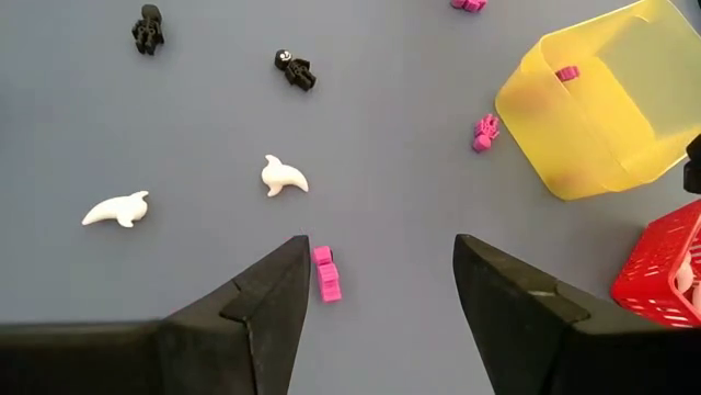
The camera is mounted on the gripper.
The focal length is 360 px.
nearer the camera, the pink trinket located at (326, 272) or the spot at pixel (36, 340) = The spot at pixel (36, 340).
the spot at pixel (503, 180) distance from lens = 11.4 inches.
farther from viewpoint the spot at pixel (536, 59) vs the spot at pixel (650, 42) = The spot at pixel (650, 42).
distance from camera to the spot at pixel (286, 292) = 3.1 inches.
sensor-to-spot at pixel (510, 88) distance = 11.4 inches.
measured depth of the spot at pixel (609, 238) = 11.8 inches.
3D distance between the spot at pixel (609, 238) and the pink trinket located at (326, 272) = 9.7 inches.
